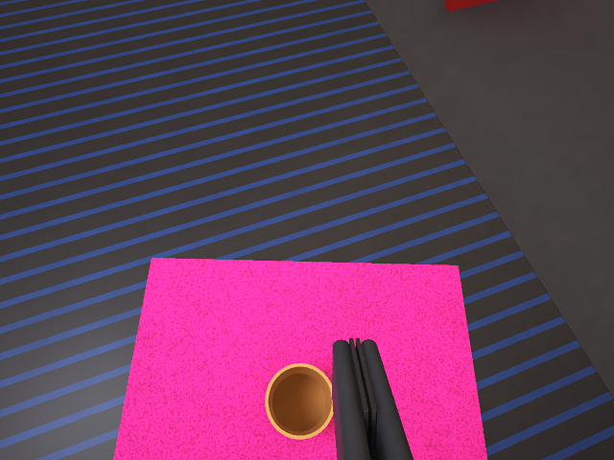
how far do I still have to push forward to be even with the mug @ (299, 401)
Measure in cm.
Approx. 28.1 cm.
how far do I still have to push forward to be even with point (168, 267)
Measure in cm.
Approx. 37.3 cm.
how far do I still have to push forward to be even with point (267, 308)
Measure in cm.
Approx. 34.7 cm.
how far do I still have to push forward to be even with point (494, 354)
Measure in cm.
Approx. 32.6 cm.
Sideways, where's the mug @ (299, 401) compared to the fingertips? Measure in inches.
Roughly 1.0 in to the left for the mug @ (299, 401).
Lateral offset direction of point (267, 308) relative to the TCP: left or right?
Left.
